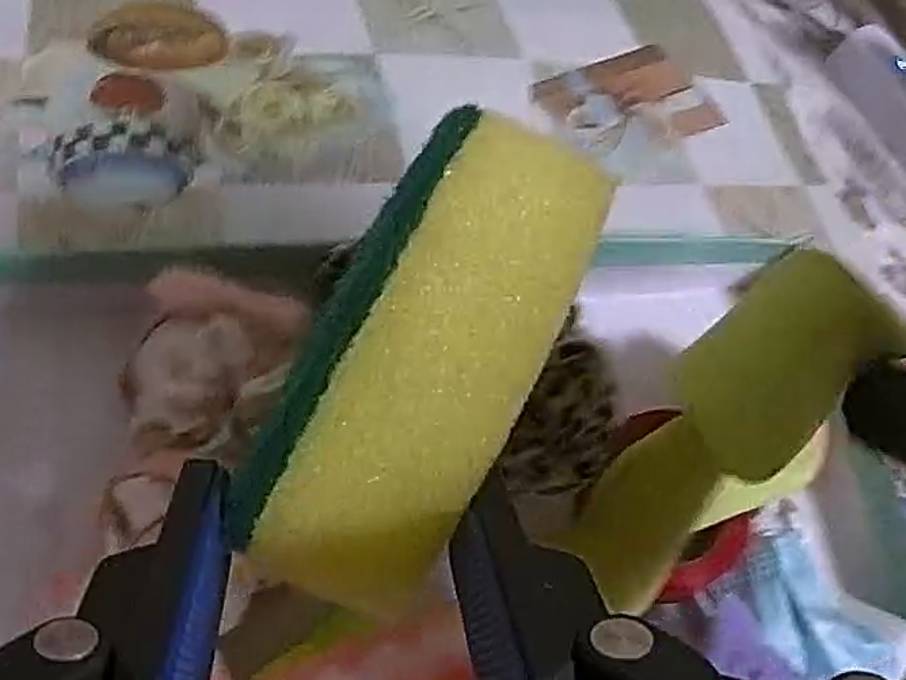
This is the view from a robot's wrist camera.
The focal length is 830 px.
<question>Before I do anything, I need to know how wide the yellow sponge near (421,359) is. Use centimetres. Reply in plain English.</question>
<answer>The yellow sponge near (421,359) measures 3.1 centimetres across.</answer>
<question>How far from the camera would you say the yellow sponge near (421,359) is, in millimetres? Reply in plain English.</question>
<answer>The camera is separated from the yellow sponge near (421,359) by 110 millimetres.</answer>
